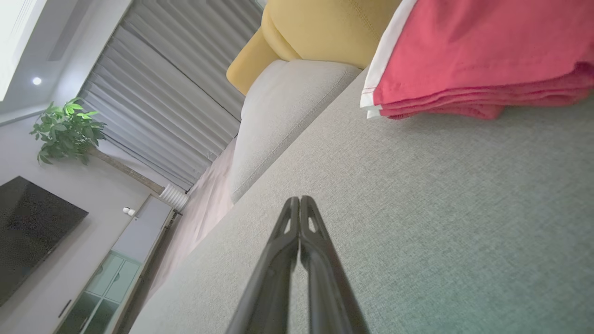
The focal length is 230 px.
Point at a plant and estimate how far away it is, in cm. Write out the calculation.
Location: (64, 130)
Opposite edges: (47, 163), (84, 110)
Apparent size = √((84 - 47)² + (163 - 110)²) = 65 px
Actual size ≈ 81.2 cm
Depth = focal length × actual size / apparent size = 230 × 81.2 / 65 = 287.3 cm
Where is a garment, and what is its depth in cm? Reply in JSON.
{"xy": [483, 61], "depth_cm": 13.8}
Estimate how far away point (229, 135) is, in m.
3.890
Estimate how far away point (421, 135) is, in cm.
20.2
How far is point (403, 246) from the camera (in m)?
0.161
